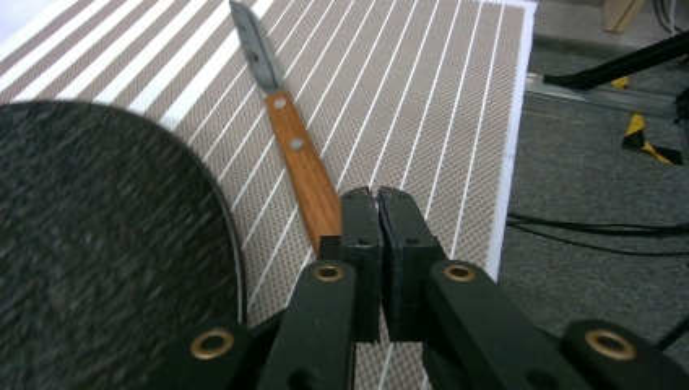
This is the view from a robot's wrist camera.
> Kindly provide the distance between the knife at (294, 147) and the plate at (98, 236). No need to be exact. Answer in a sentence.
The distance of the knife at (294, 147) from the plate at (98, 236) is about 8 cm.
> Which one's further back, the knife at (294, 147) or the surface at (566, 70)? Answer in a sentence.
In this photo, of the knife at (294, 147) and the surface at (566, 70), the more distant one is the surface at (566, 70).
> Estimate the distance between the camera and the plate at (98, 236). No need to be exact. Answer in a sentence.
Measured from the camera, the plate at (98, 236) is 13 cm away.
> Let me know the depth of the surface at (441, 194). No need to be exact. Answer in a sentence.
The surface at (441, 194) lies at roughly 15 cm from the camera.
> Tell me the distance from the camera to the surface at (216, 21). No need to be exact. Answer in a sentence.
The surface at (216, 21) has a depth from the camera of 22 cm.
> Please compute the straight-line distance between the surface at (441, 194) and the surface at (314, 155). No need to be exact. Answer in a sentence.
The Euclidean distance from the surface at (441, 194) to the surface at (314, 155) measures 6 cm.
> How far is the surface at (215, 338) from me, looking through this camera? No need to be exact. Answer in a sentence.
Seen from the camera, the surface at (215, 338) lies at a depth of 6 cm.
> quick q: the surface at (267, 299) farther from cam than the surface at (314, 155)?
no
